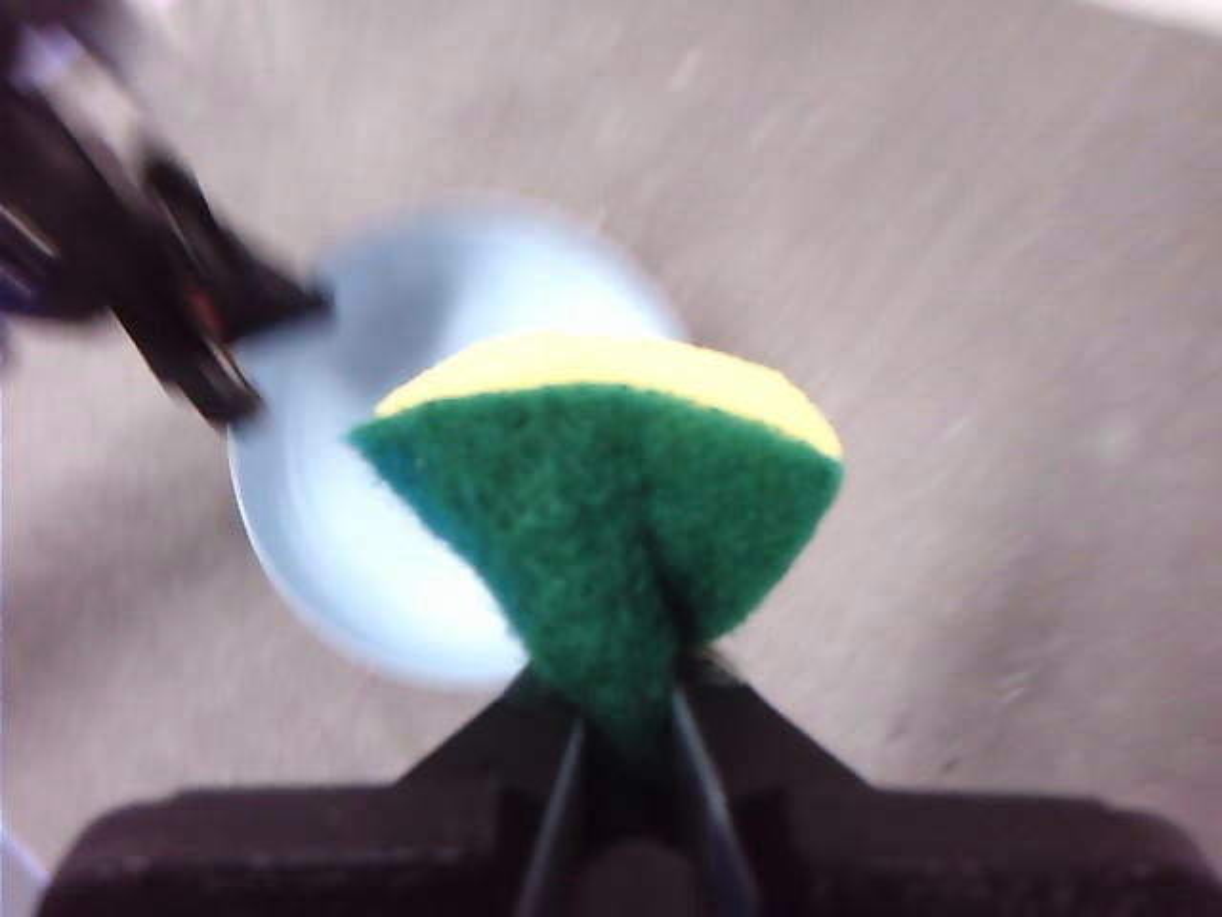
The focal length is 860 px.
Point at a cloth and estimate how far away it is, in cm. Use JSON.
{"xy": [611, 518], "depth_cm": 10.0}
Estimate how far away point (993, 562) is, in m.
0.400
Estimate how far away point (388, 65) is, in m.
0.634
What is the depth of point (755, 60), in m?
0.599
